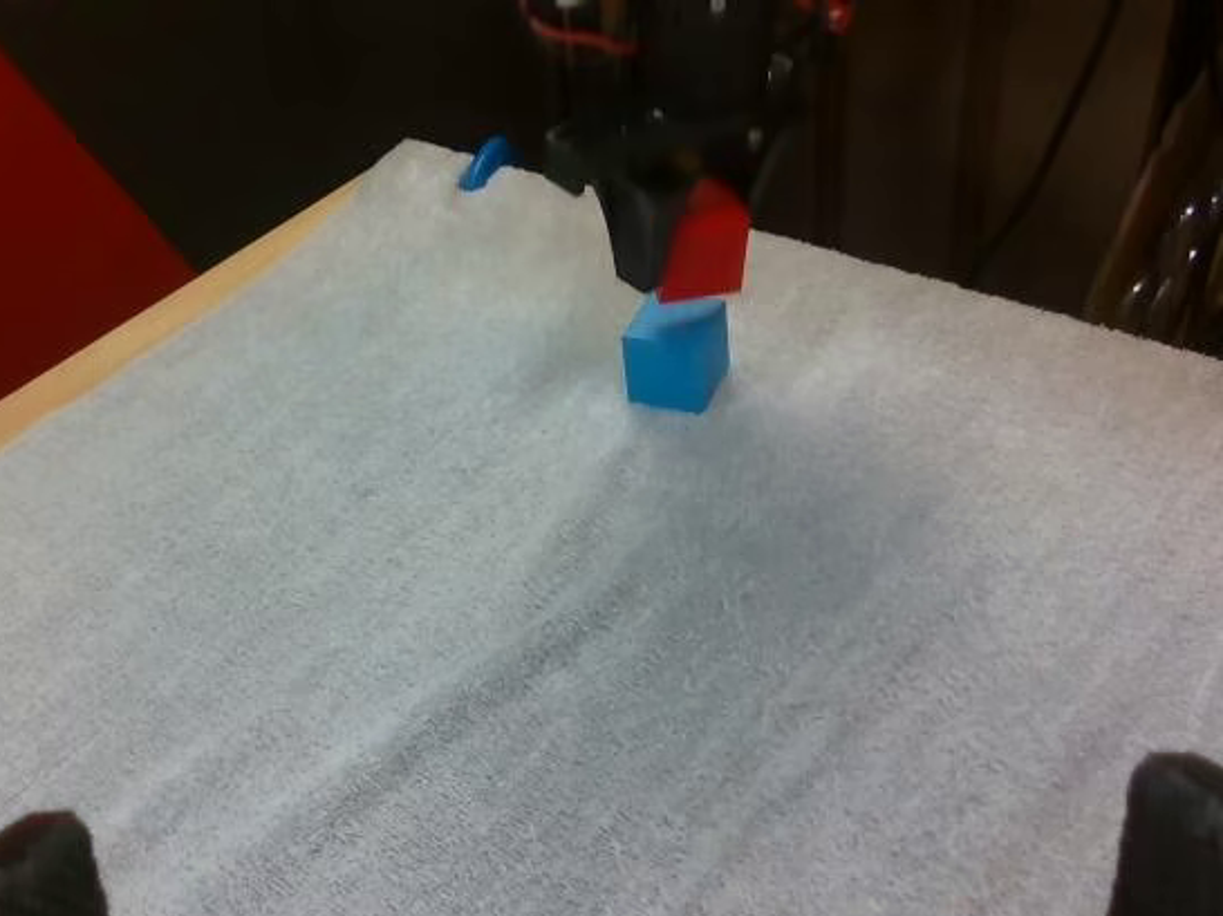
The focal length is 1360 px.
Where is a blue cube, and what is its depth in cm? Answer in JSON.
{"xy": [677, 341], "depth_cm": 61.1}
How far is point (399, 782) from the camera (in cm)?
48.9
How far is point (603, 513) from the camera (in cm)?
58.0
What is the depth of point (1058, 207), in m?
1.31
